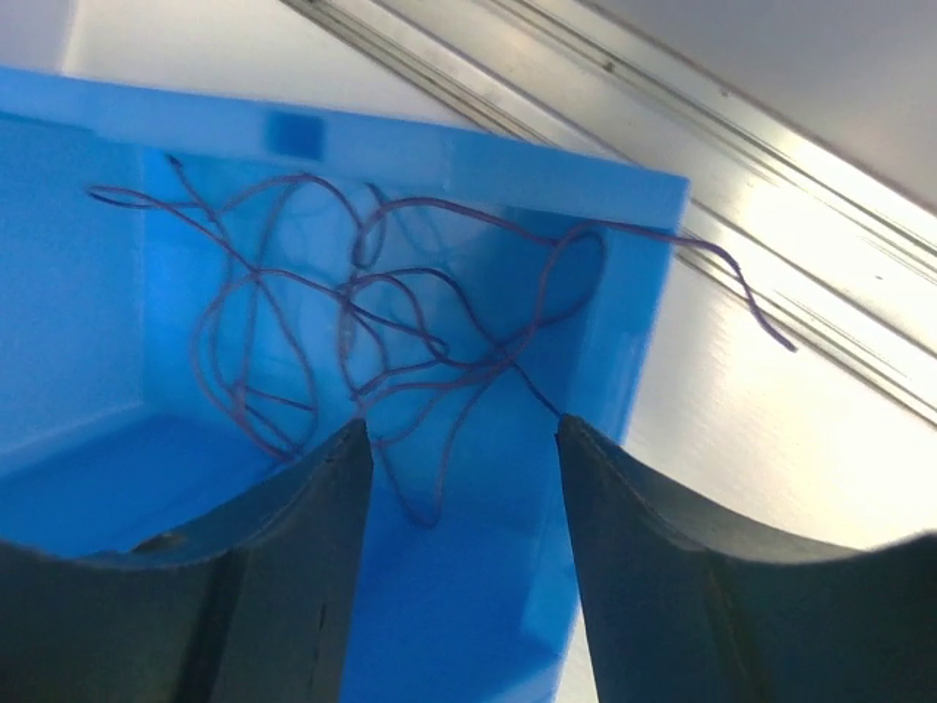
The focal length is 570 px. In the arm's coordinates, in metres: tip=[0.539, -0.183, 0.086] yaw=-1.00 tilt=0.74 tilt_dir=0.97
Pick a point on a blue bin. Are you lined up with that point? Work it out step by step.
Blue bin: at (441, 145)
Going straight down, the gripper lands at: (525, 373)
Error right in the image ~ 0.013 m (as if seen from straight overhead; perspective puts the point's pixel left of the landing spot)
Error up in the image ~ 0.063 m
Image right, in the arm's axes = (cos(yaw), sin(yaw)) = (cos(-1.00), sin(-1.00)) = (0.540, -0.841)
Image up, in the arm's axes = (-sin(yaw), cos(yaw)) = (0.841, 0.540)
Move = error right * image right + error up * image up = 0.013 * (0.540, -0.841) + 0.063 * (0.841, 0.540) = (0.060, 0.023) m
Goal = tip + move = (0.539, -0.183) + (0.060, 0.023) = (0.599, -0.160) m
Distance to move = sqrt(0.060**2 + 0.023**2) = 0.064 m
Lined up (within 0.02 m)? 0.064 >= 0.02, so no
